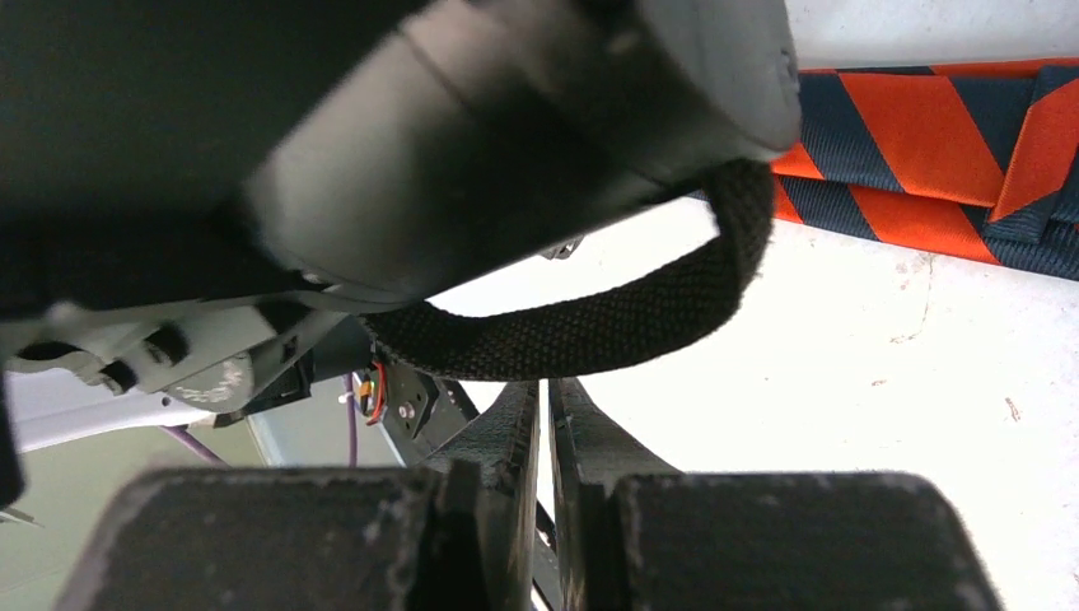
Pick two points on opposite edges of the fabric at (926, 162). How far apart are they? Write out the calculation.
Physical size ≈ 5.5 cm
Edge pixels: (926, 68), (926, 250)
Size in the image = 250 − 68 = 182 px
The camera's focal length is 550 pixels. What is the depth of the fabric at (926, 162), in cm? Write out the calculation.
Depth = focal length × physical size ÷ size in the image = 550 × 5.5 ÷ 182 = 16.6 cm
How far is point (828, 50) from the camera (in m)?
0.19
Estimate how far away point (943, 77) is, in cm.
15.9
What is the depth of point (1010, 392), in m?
0.17
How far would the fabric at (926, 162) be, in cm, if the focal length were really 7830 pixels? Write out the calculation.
Depth = focal length × physical size ÷ size in the image = 7830 × 5.5 ÷ 182 = 236.6 cm
